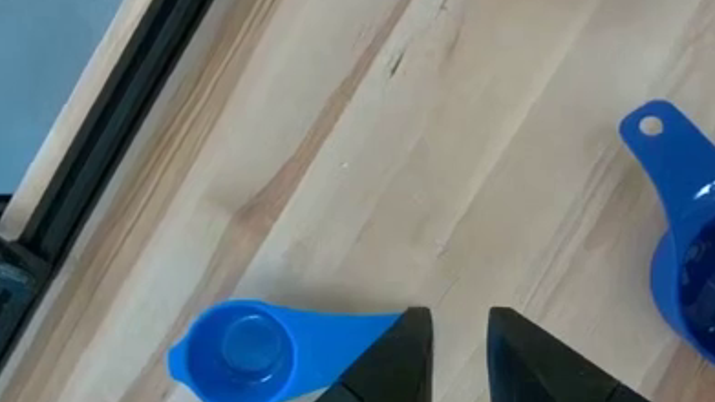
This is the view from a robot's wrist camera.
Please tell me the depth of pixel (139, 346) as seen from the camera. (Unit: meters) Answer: about 0.356 m
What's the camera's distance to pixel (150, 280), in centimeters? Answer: about 35.5 cm
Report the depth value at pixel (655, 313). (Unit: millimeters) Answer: about 312 mm
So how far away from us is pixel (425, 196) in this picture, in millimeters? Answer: about 331 mm
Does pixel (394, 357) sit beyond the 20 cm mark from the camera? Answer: no
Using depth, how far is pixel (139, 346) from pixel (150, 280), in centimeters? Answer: about 4.0 cm
